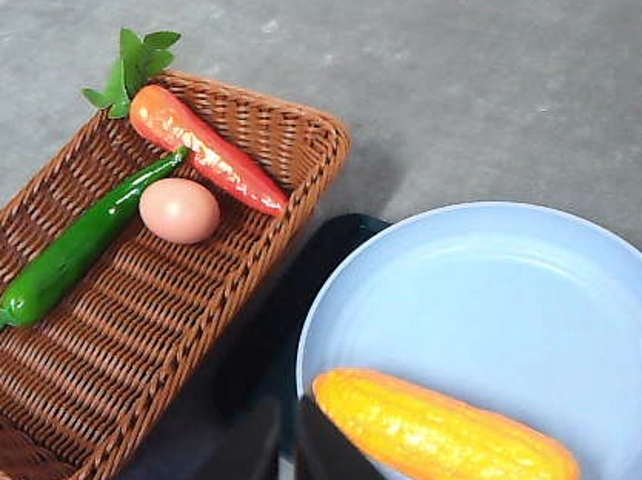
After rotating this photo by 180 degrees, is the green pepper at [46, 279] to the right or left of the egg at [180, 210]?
Right
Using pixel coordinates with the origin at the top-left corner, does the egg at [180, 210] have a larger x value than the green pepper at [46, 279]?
Yes
